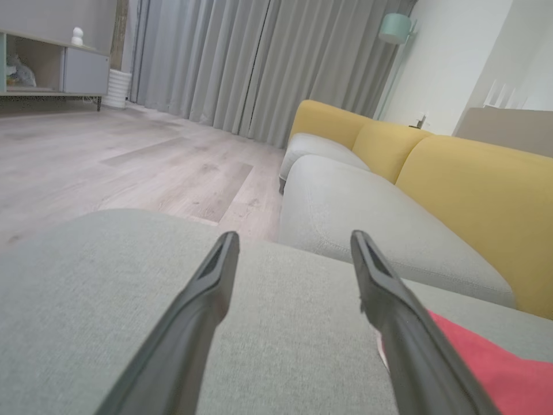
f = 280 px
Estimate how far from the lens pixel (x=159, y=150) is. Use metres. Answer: 2.05 m
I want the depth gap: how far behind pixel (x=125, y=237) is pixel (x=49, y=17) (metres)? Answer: 1.85 m
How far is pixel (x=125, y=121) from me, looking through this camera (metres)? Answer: 2.57 m
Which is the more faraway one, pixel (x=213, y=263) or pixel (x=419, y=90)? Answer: pixel (x=419, y=90)
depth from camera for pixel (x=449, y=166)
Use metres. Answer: 1.16 m
